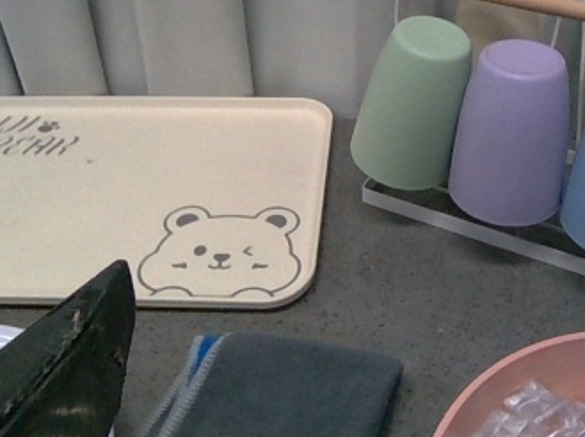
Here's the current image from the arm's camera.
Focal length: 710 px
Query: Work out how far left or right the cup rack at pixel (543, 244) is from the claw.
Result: Right: 127 mm.
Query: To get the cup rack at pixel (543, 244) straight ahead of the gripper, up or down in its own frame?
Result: Down.
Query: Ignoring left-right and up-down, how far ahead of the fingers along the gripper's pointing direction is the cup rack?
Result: Roughly 318 mm.
